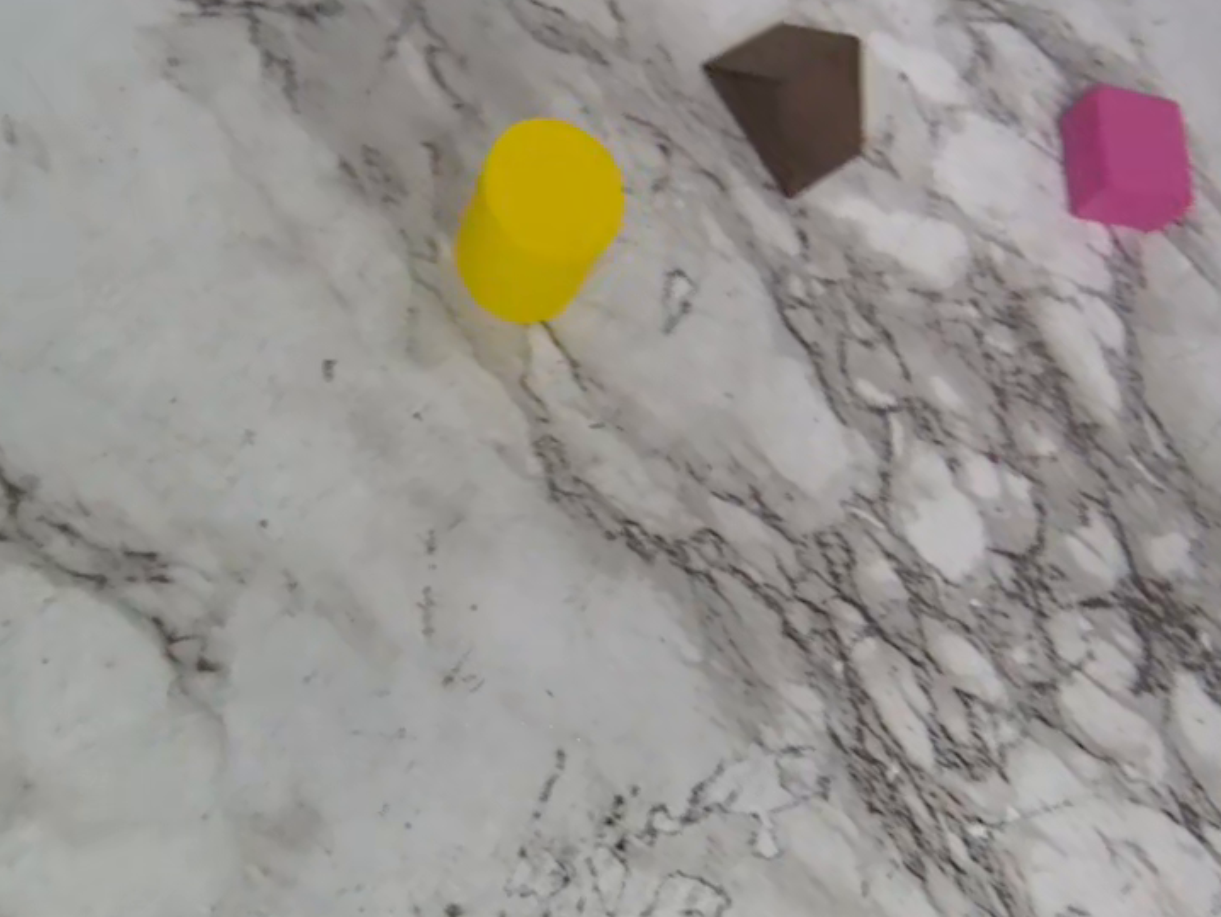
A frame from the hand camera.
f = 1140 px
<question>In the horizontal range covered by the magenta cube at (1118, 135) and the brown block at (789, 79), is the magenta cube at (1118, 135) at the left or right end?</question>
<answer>right</answer>
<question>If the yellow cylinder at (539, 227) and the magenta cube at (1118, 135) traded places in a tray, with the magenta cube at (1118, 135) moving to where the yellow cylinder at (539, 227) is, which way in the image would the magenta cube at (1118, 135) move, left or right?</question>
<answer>left</answer>
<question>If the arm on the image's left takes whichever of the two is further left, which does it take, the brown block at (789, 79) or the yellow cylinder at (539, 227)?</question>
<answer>the yellow cylinder</answer>
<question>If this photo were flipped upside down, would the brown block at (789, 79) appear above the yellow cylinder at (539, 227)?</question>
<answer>no</answer>
